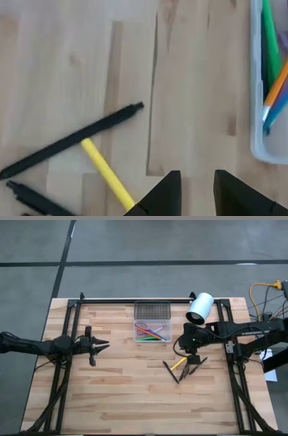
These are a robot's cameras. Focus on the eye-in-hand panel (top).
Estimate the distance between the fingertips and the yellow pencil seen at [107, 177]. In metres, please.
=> The yellow pencil seen at [107, 177] sits 0.143 m from the gripper's fingertips.
